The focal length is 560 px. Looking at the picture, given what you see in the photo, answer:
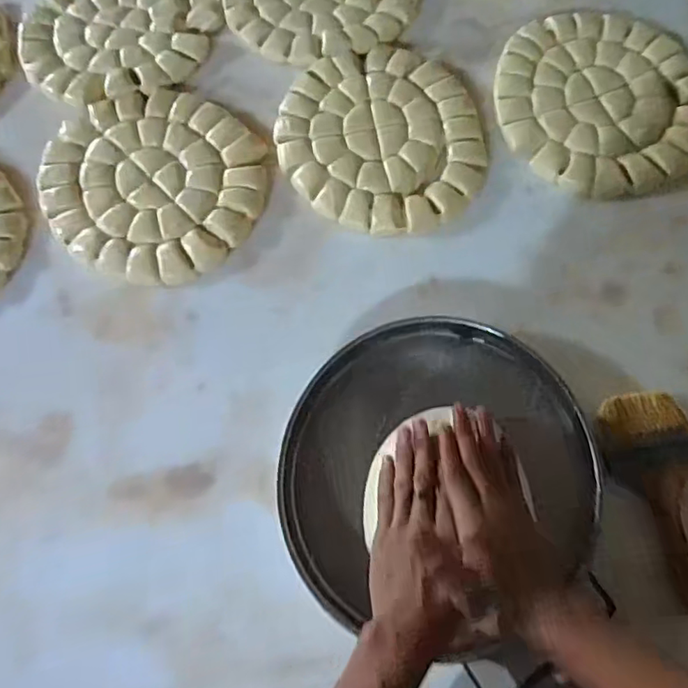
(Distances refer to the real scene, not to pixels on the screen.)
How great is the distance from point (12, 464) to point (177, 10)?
25.94 inches

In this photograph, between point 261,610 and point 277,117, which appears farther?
point 277,117

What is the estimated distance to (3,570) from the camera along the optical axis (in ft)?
2.147

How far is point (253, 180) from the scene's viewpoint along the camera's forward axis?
0.738 m

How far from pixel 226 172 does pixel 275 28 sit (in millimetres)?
244

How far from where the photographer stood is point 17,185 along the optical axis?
77.3cm

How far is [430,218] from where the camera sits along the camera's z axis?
0.686 m

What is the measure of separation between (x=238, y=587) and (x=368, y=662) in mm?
213

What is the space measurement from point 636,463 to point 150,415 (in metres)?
0.531

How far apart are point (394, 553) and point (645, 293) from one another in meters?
0.422

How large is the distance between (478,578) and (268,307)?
39.6 cm

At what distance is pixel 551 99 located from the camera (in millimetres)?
698

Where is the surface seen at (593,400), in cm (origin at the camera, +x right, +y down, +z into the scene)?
(27.5, 6.0, 59.5)

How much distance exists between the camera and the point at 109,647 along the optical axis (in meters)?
0.622

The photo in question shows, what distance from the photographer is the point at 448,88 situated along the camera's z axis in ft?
2.396

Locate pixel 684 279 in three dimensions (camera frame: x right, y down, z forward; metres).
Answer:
(0.419, -0.080, 0.635)

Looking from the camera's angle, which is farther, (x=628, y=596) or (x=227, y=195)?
(x=227, y=195)

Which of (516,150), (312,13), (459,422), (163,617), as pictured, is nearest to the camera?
(459,422)

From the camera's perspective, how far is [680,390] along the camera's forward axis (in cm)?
60.3

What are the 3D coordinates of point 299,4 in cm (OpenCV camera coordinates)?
(-6.6, -51.3, 79.6)

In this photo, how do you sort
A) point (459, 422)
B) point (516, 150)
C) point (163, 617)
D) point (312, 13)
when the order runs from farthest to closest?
point (312, 13) → point (516, 150) → point (163, 617) → point (459, 422)

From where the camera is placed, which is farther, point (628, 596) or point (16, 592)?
point (16, 592)

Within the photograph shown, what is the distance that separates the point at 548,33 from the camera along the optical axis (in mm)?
730
